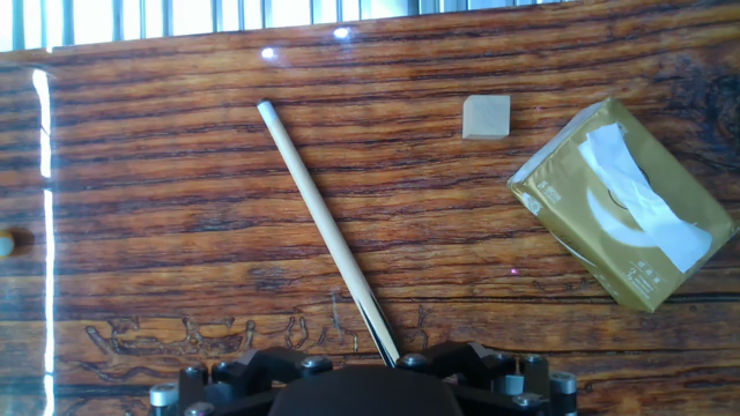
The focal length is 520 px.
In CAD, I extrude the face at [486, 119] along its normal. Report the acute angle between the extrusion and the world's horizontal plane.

Roughly 89°

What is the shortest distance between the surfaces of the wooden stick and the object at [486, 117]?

Roughly 12.2 cm

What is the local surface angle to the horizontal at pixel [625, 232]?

Roughly 33°

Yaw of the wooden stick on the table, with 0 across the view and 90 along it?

Roughly 63°

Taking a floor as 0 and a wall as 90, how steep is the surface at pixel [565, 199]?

Roughly 5°

